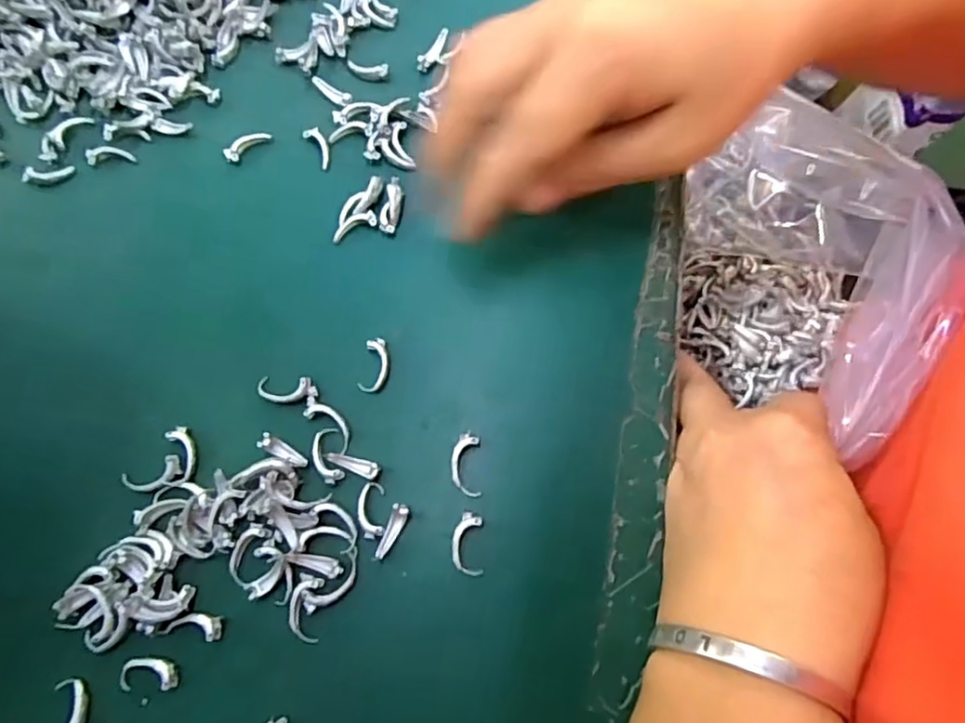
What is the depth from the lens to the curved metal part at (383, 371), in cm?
24.9
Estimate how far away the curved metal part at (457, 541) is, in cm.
22.8
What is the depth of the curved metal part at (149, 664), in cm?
21.9
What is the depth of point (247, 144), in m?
0.27
